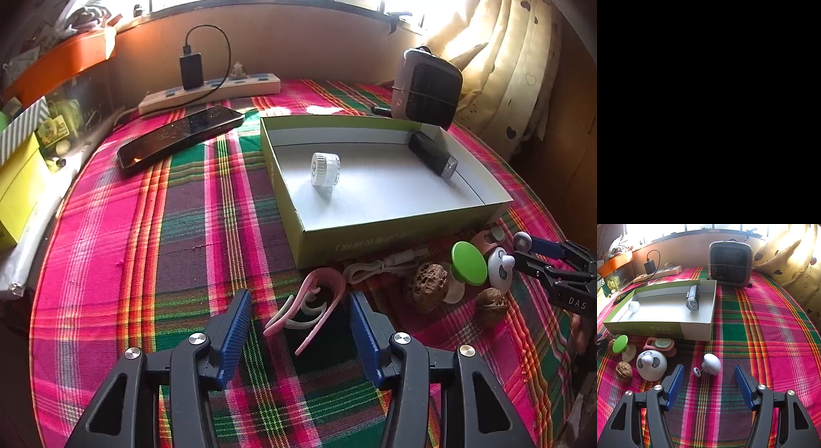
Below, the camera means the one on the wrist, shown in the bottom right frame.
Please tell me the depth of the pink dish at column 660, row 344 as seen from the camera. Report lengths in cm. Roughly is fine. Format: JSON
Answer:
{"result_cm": 12}
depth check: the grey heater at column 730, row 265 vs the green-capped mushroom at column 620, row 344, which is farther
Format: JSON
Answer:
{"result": "grey heater"}
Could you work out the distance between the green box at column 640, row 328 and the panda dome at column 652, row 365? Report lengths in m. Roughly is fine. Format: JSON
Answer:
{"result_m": 0.07}
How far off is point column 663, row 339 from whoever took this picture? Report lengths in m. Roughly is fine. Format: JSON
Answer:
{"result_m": 0.13}
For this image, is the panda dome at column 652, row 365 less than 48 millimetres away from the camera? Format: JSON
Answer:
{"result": false}
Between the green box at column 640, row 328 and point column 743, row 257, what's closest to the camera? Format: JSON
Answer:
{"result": "green box at column 640, row 328"}
